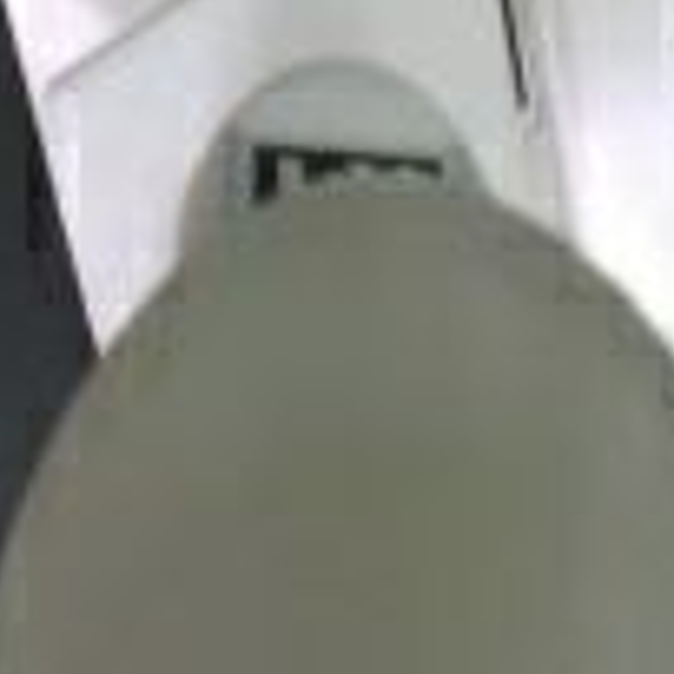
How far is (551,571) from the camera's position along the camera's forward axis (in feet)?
0.225

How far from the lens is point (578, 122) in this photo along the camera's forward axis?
0.170m

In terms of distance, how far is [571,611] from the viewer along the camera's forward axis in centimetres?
6.8

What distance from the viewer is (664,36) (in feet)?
0.547

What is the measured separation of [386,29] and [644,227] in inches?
2.44

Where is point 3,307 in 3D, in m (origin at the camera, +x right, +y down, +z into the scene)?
(-0.063, -0.003, 0.195)

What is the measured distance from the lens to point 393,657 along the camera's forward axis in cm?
6.7

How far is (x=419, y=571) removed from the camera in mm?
68

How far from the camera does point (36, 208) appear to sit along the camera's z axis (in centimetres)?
19.3

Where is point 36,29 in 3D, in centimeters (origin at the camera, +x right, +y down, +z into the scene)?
(-5.1, -2.9, 17.4)

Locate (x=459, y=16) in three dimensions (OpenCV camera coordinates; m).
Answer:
(0.015, -0.023, 0.131)

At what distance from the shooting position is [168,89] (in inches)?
5.11

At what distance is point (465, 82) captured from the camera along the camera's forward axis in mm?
132
